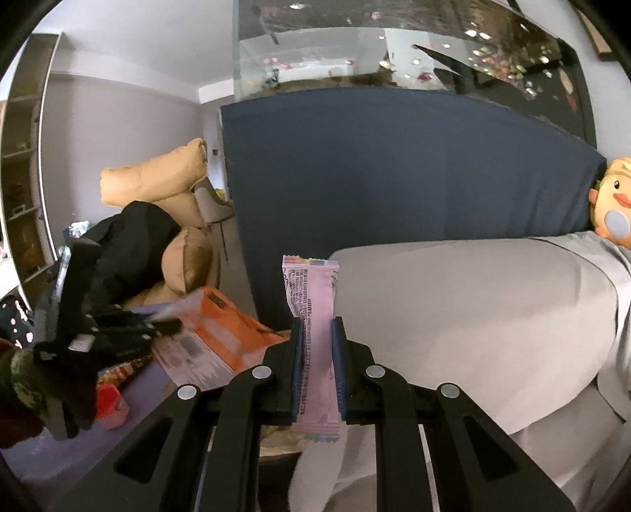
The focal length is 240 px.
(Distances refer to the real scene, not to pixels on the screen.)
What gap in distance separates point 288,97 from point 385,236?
0.918ft

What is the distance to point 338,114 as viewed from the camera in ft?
1.06

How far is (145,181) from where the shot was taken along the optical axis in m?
0.92

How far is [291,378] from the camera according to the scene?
7.4cm

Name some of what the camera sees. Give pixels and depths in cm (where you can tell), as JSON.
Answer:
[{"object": "orange mailer bag", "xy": [221, 335], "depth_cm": 25.6}, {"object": "pink snack wrapper", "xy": [312, 311], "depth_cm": 12.2}, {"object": "dark blue panel", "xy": [394, 177], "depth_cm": 35.8}, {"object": "fish tank", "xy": [355, 43]}, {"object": "purple box", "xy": [36, 449]}, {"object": "black garment", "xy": [134, 240], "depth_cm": 67.8}]

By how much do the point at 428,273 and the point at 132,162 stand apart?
3224 mm

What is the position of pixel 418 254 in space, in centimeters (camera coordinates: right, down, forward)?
(13.2, -1.4, 29.5)

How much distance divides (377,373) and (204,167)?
1.21 metres

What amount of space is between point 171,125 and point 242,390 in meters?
4.09

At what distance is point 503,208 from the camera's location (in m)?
0.36

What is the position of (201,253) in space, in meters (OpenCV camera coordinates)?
(-0.334, -0.034, 0.655)

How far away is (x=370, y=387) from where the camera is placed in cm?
6.9

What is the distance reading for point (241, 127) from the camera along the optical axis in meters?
0.33

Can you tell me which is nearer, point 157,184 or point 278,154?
point 278,154

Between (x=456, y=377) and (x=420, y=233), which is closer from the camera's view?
(x=456, y=377)

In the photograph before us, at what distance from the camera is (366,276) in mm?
269

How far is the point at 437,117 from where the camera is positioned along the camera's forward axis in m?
0.31

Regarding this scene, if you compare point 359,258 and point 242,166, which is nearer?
point 359,258
